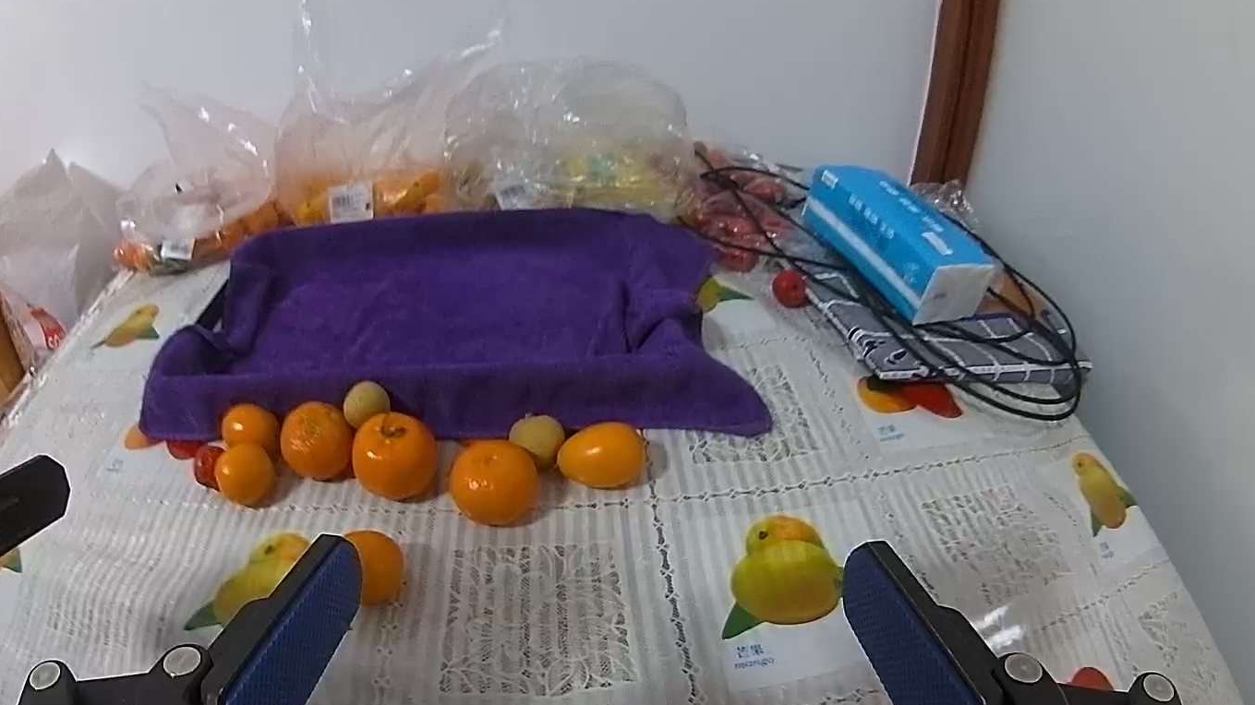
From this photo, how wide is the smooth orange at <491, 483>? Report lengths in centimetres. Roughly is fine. 4 cm
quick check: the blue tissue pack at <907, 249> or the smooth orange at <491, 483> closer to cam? the smooth orange
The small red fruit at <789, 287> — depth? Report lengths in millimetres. 404 mm
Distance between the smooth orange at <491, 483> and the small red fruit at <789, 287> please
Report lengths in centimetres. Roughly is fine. 27 cm
